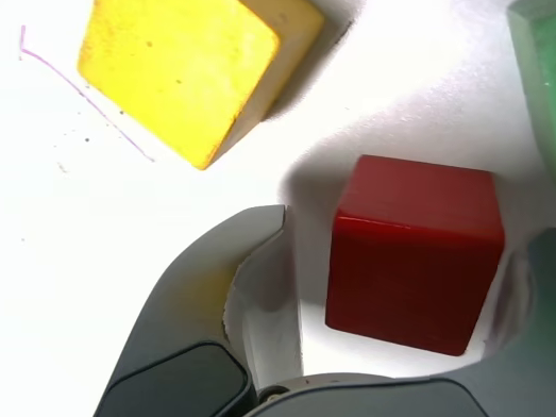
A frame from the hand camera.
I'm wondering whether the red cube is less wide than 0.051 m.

Yes

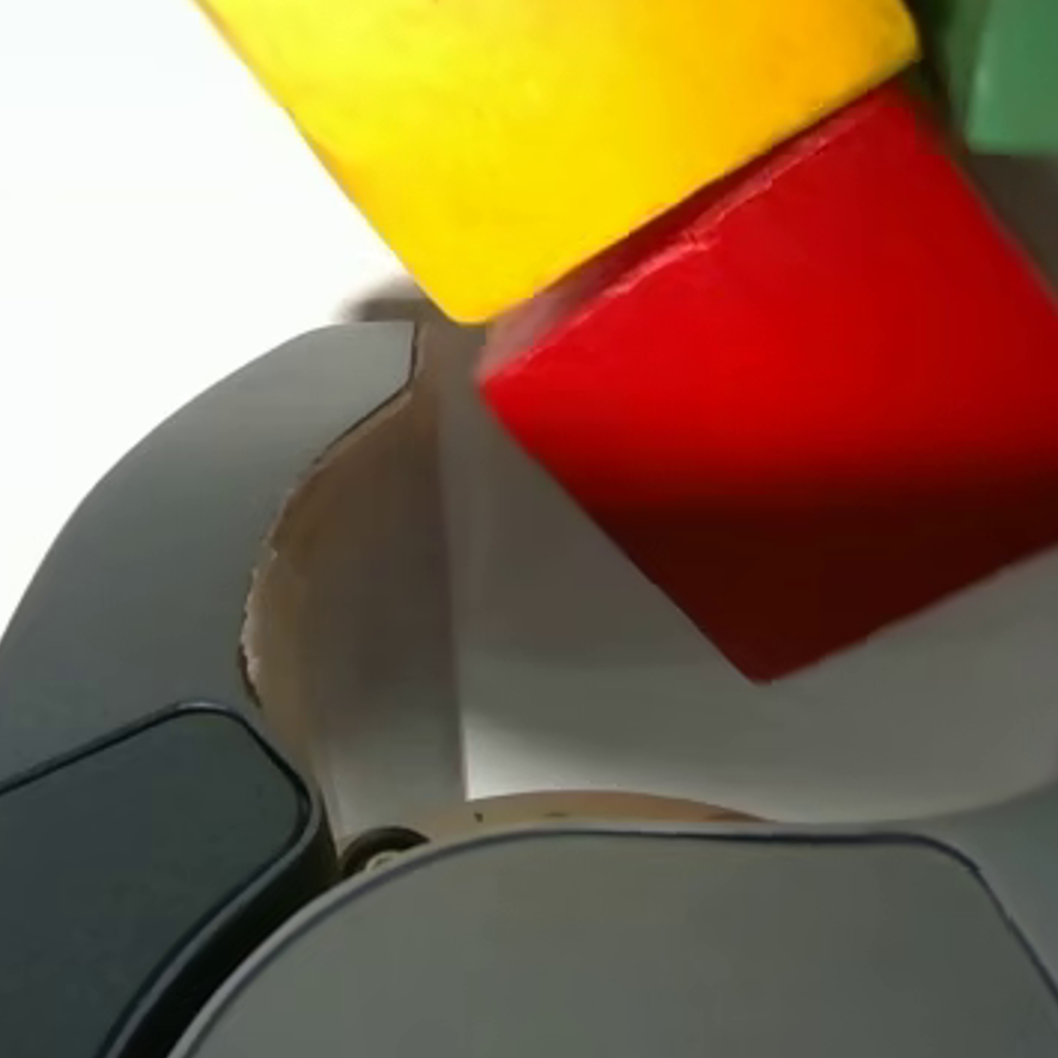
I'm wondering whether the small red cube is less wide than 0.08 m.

Yes

